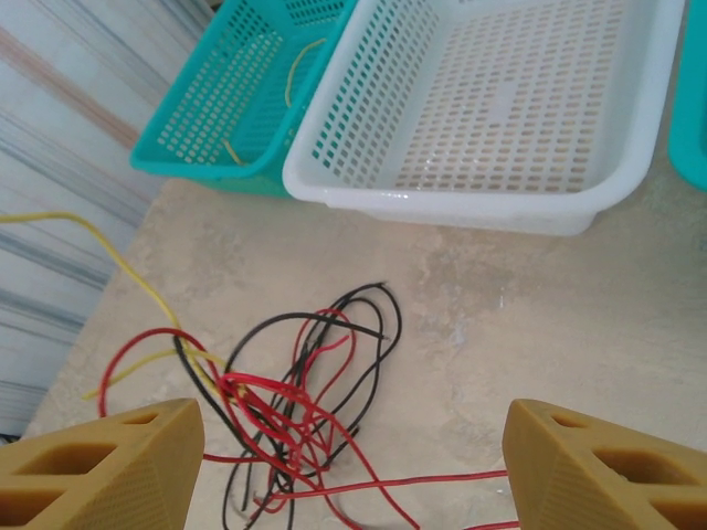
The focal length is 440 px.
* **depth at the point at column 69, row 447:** 0.072m
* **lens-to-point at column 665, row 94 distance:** 0.236m
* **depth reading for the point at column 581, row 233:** 0.331m
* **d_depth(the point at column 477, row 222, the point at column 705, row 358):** 0.085m
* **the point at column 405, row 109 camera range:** 0.464m
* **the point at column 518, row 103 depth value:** 0.404m
